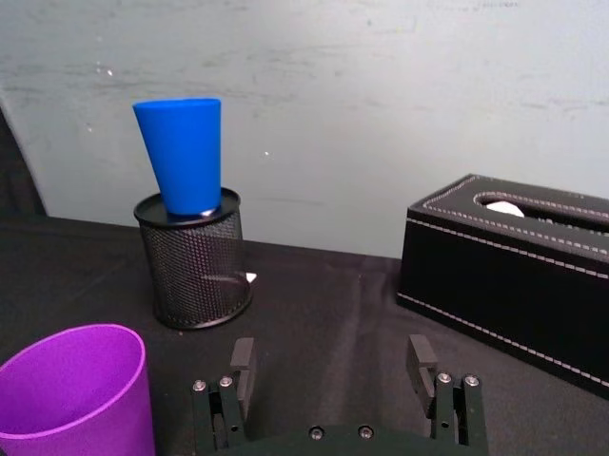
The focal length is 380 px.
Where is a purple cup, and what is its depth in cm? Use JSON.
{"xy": [74, 396], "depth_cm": 19.8}
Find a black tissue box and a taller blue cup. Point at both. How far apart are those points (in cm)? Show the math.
Black tissue box: pixel (519, 282), depth ≈ 26.0 cm
Taller blue cup: pixel (181, 128), depth ≈ 25.6 cm
Difference in the image plane ≈ 25.7 cm
Depth difference = 26.0 - 25.6 = 0.4 cm
Distance = √(difference in the image plane² + depth difference²) = √(25.7² + 0.4²) = 25.7 cm
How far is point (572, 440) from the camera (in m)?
0.219
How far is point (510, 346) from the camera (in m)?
0.280
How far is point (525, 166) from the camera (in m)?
0.580
